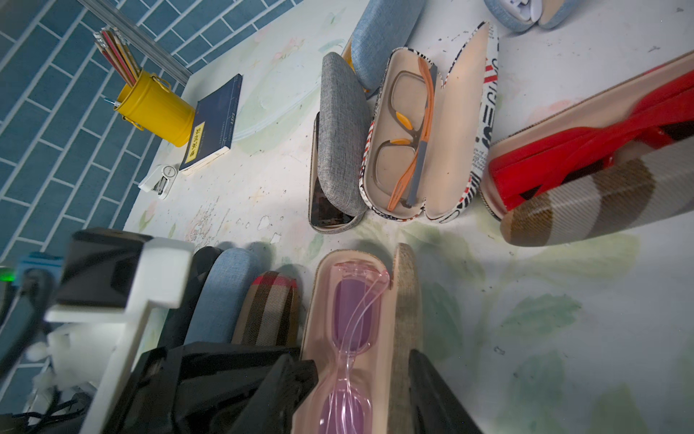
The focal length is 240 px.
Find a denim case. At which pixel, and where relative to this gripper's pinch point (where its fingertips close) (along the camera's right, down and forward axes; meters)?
(225,292), offset (-0.131, 0.016, 0.160)

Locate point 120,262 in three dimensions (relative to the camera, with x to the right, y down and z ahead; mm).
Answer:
(-108, 17, 114)

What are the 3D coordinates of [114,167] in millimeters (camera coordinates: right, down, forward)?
(-600, -135, 619)

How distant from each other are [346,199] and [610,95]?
0.588ft

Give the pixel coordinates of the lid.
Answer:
(406,300)

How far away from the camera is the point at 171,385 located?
10.8cm

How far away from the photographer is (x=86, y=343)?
12.3cm

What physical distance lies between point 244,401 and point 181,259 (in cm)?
7.8

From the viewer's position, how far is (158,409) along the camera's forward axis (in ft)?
0.34

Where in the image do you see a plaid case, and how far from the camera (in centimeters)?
(270, 308), 22.1 centimeters

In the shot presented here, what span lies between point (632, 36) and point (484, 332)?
0.23m

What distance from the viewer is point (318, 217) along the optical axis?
0.782 ft

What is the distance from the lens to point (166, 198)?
1.667ft

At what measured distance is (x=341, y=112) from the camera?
0.20 metres

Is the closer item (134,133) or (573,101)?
(573,101)

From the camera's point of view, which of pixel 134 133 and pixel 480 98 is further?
pixel 134 133

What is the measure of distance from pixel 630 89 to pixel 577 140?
0.143 ft

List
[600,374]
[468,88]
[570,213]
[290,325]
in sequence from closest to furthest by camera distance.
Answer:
[570,213], [600,374], [468,88], [290,325]

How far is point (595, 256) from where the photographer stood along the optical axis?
0.15m

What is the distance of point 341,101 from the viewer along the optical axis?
0.21m
